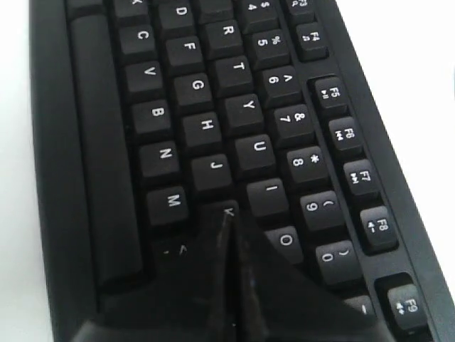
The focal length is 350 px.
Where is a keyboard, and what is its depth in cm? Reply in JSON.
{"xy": [193, 92], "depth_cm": 14.7}
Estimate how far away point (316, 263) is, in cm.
12.7
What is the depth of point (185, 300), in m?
0.063
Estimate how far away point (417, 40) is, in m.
0.186
